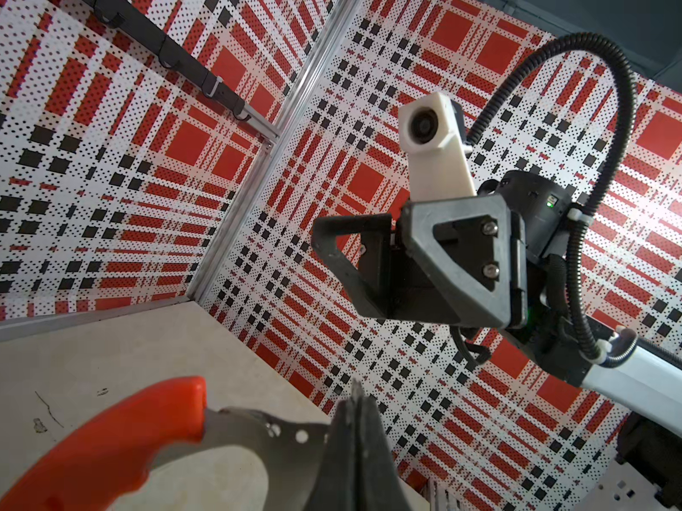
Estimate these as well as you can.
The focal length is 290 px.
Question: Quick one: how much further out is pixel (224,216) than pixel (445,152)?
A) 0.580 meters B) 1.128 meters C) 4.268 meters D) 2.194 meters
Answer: A

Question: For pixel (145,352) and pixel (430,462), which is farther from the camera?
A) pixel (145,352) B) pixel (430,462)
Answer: B

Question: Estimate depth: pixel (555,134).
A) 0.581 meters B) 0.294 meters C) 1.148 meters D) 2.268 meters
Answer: A

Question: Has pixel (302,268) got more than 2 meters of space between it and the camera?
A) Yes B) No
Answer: B

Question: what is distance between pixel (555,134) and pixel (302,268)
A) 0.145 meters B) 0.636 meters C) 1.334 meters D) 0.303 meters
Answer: B

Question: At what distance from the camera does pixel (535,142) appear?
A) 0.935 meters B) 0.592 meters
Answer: B

